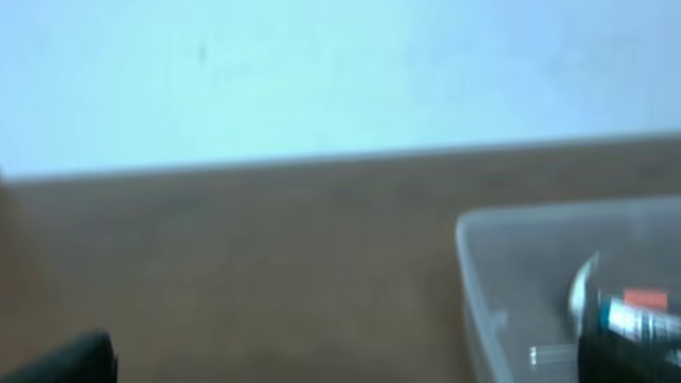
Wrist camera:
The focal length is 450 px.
Operator: side-to-side offset of the tools located at (671, 305) from fingertips
[centimetres] Roughly is fine.
Robot: 25 cm right
Operator: How far ahead, along the approach direction, is the tools located at (671, 305) from the gripper fingers, in centimetres? Roughly is fine.
Robot: 21 cm
